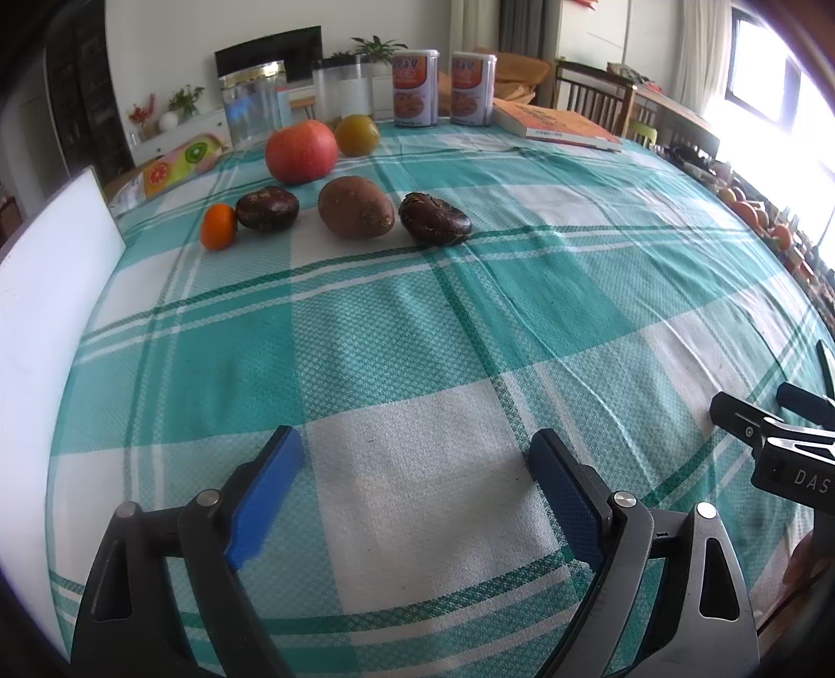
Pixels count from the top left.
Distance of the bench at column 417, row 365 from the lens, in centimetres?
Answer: 13.6 cm, roughly.
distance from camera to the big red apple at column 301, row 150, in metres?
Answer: 0.225 m or so.
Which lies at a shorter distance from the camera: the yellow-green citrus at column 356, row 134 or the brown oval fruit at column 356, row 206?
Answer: the brown oval fruit
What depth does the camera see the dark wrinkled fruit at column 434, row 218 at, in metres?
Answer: That's 0.172 m.
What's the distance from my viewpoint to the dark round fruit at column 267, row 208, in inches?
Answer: About 7.3 in.
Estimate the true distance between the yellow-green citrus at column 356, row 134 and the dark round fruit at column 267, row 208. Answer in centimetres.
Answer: About 15.4 cm.
